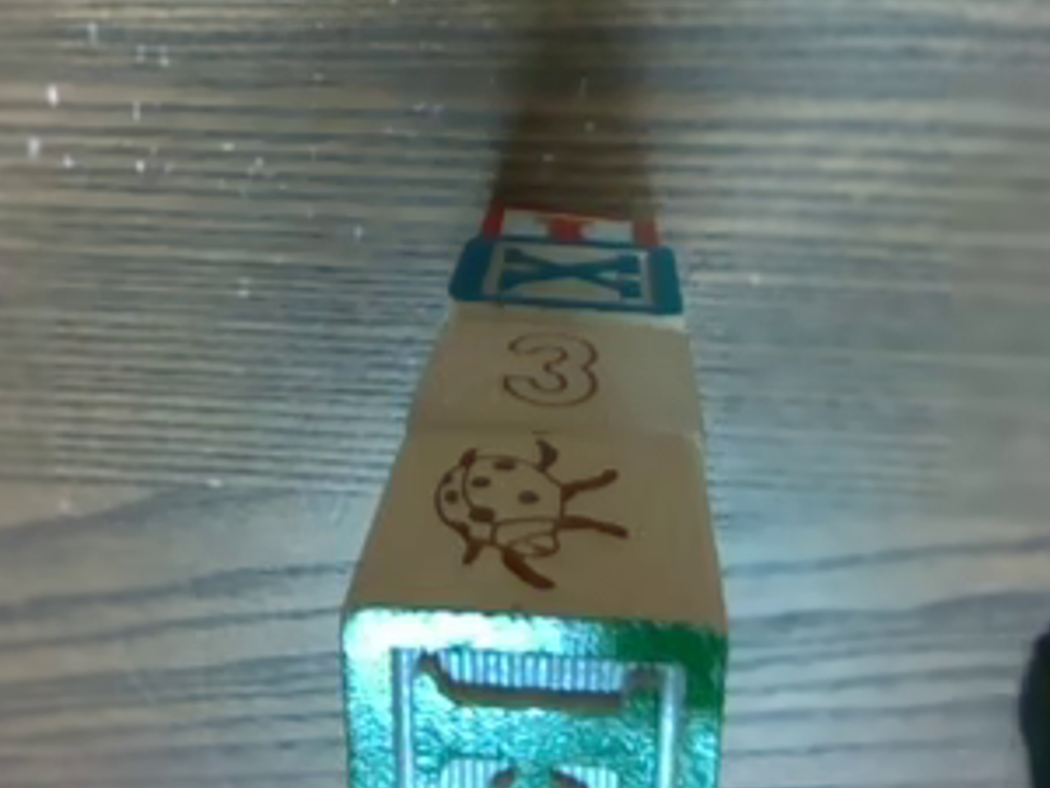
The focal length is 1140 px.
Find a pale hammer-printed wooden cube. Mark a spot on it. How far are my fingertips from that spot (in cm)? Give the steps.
Where the fingertips would meet: at (491, 671), depth ~ 9.5 cm
Pale hammer-printed wooden cube: at (530, 369), depth ~ 13.1 cm
Ahead = object depth - fingertip depth = 13.1 - 9.5 = 3.6 cm
Right of the fingertips ~ 0.4 cm
Down from the fingertips ~ -2.2 cm
Distance = sqrt(ahead**2 + right**2 + down**2) = sqrt(3.6**2 + 0.4**2 + (-2.2)**2) = 4.2 cm
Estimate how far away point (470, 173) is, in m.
0.201
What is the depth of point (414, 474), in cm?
11.5
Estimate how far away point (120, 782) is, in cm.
25.2
